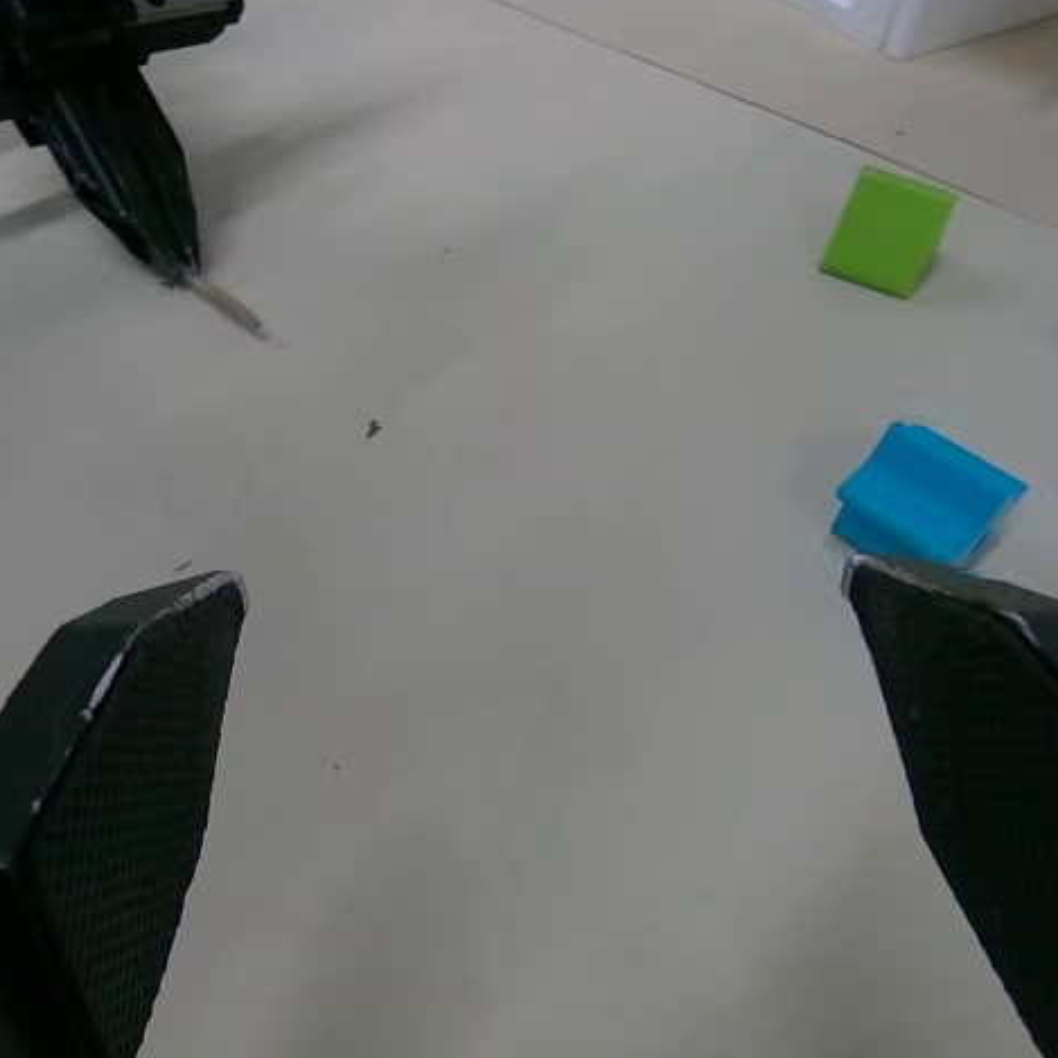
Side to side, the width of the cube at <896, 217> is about 3 cm.
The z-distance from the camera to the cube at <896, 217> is 26 cm.
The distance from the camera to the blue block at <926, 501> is 20 cm.
